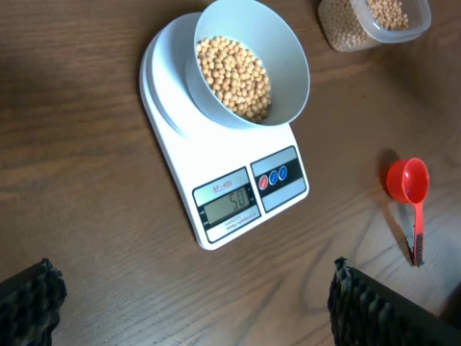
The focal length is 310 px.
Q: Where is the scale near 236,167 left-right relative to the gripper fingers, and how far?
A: right: 3.8 cm
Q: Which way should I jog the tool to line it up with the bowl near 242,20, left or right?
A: right
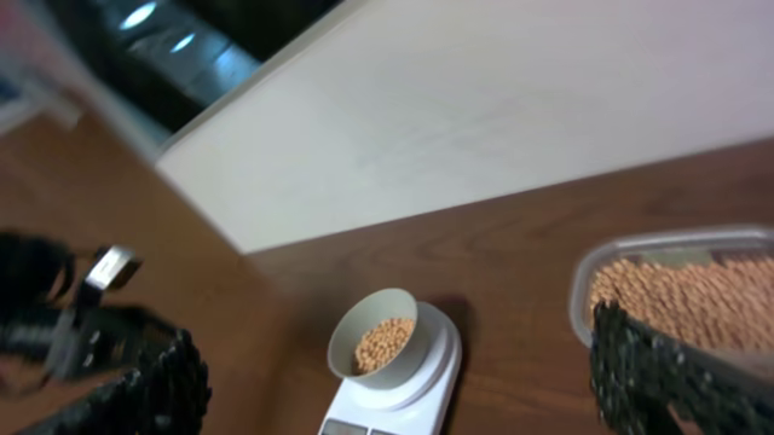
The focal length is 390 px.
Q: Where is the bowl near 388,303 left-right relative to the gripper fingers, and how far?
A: right: 0.5 cm
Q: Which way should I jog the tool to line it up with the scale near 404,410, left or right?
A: right
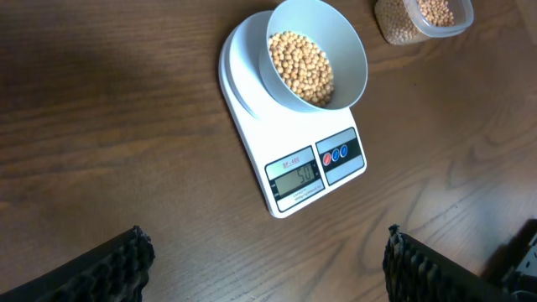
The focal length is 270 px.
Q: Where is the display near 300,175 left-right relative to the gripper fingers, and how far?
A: right: 3.5 cm
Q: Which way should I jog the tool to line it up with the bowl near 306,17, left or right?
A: right
